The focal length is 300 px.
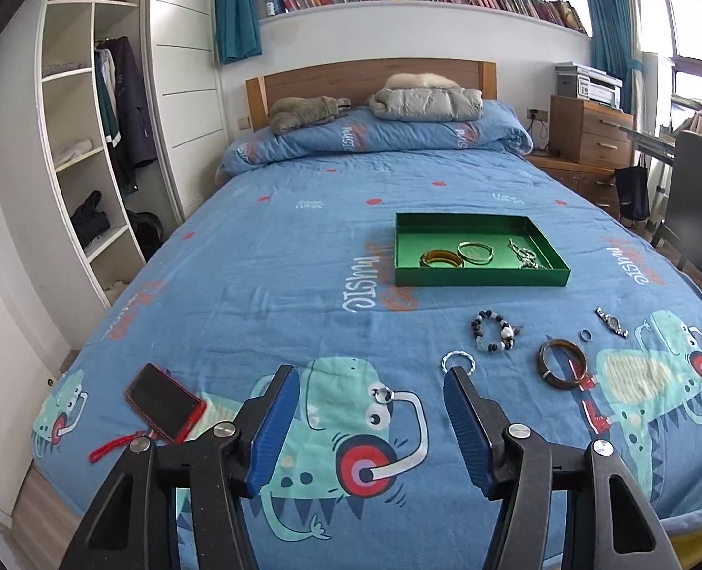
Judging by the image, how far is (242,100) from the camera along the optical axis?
165.2 cm

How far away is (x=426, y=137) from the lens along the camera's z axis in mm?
1270

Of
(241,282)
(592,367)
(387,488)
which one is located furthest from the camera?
(241,282)

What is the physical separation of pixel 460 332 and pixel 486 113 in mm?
1400

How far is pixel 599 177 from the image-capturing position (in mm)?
1363

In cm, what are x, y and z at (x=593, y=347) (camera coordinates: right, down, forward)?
(33.1, 8.5, 31.1)

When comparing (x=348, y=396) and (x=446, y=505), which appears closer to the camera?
(x=446, y=505)

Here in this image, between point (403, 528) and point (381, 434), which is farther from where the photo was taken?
point (381, 434)

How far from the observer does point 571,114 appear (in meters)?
1.289

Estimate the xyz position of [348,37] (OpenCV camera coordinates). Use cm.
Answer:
(-5.0, -151.1, 139.4)

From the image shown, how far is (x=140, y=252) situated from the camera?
3.705ft

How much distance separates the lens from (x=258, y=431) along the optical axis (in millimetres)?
76

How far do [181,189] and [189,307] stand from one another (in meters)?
1.144

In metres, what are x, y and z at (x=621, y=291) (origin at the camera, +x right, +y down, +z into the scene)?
(0.482, 0.009, 0.383)

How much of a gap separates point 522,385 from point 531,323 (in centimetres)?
10.8

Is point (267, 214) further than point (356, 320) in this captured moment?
Yes

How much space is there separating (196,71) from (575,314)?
2041mm

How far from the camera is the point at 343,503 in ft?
0.762

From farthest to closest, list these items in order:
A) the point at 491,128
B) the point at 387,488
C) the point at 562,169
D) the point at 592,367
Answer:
1. the point at 562,169
2. the point at 491,128
3. the point at 592,367
4. the point at 387,488

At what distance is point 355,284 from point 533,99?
2008 mm

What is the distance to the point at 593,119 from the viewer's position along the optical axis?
3.827ft

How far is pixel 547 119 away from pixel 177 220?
240.0 centimetres

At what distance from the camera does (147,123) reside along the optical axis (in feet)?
3.437
